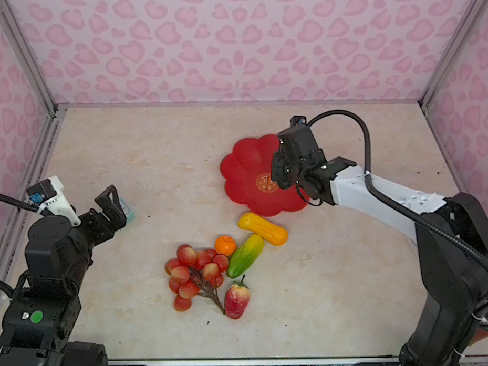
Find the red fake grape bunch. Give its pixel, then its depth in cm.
(196, 272), 85.6 cm
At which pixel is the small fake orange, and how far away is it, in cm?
(225, 245), 89.1 cm
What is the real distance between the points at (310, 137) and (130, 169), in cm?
54.5
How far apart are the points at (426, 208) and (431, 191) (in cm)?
59.3
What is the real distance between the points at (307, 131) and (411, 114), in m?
0.66
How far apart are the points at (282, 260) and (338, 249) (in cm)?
13.9
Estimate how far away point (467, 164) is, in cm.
108.8
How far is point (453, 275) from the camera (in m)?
0.48
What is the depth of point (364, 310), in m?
0.84
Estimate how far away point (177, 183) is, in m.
1.05
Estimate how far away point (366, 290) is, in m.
0.88
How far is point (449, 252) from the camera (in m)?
0.48
